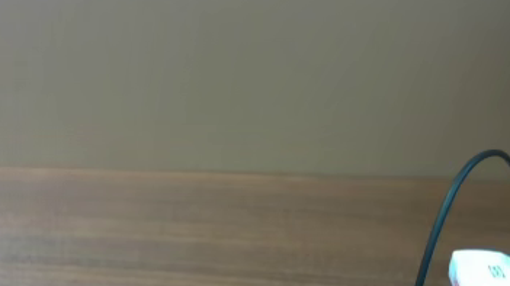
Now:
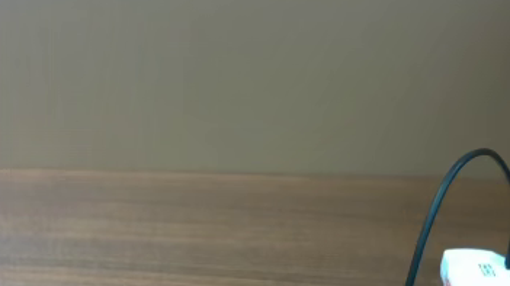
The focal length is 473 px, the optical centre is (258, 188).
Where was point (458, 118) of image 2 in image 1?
[467, 118]
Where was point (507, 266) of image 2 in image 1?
out of view
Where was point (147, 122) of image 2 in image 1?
[155, 122]
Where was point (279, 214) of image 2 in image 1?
[287, 214]
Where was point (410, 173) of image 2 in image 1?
[418, 174]
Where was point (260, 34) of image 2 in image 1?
[269, 33]
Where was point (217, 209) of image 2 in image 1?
[224, 209]
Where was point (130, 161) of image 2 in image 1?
[137, 161]
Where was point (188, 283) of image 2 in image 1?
[195, 283]
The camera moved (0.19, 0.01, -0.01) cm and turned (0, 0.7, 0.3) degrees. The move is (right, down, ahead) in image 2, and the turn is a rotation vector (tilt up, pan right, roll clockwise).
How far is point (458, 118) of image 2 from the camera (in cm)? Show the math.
In image 1: (467, 118)
Lens distortion: small
With the camera's turn undone = (467, 118) rotated by (0, -0.7, -0.3) degrees = (460, 117)
Parallax in x = 460 - 458 = 2 px, too small to triangulate
Depth: about 58.5 cm
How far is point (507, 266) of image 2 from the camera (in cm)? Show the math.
In image 1: out of view, so can't triangulate
Depth: about 33.7 cm
